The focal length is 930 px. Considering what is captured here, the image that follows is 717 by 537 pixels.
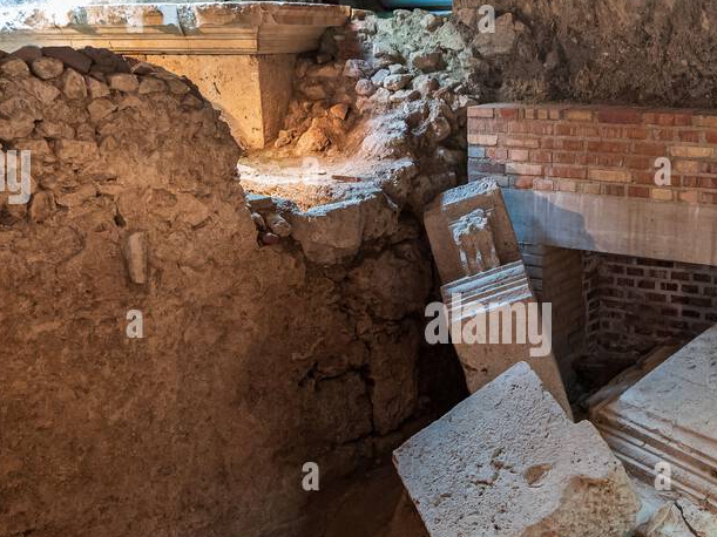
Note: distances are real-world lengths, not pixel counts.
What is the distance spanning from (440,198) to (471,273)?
563 millimetres

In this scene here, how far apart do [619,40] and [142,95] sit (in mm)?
3251

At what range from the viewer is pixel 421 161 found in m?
6.71

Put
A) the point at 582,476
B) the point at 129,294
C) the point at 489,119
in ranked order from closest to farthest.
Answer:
the point at 582,476 < the point at 129,294 < the point at 489,119

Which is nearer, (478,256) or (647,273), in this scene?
(478,256)

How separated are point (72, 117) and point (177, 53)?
299 cm

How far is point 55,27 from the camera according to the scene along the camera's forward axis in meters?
7.95

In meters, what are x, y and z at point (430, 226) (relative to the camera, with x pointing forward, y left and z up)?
(6.04, -0.47, 0.26)

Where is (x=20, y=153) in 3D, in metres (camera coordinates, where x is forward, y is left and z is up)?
(4.72, 1.55, 0.52)

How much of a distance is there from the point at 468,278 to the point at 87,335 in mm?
2253

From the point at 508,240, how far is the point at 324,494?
2.01 metres

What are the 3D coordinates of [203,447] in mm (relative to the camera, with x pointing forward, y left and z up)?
(5379, 869, -1023)

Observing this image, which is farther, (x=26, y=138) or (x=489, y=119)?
(x=489, y=119)

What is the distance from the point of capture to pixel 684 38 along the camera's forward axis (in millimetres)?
6175

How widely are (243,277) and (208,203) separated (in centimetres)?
47

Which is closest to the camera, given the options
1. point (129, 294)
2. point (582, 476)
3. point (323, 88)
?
point (582, 476)

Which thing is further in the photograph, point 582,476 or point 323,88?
point 323,88

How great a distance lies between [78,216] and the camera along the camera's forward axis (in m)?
4.92

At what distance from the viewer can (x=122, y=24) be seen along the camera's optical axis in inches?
301

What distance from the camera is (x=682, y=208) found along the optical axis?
5.59 m

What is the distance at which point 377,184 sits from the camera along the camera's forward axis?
21.0ft

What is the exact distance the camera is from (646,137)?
571 cm

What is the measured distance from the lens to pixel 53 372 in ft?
15.8
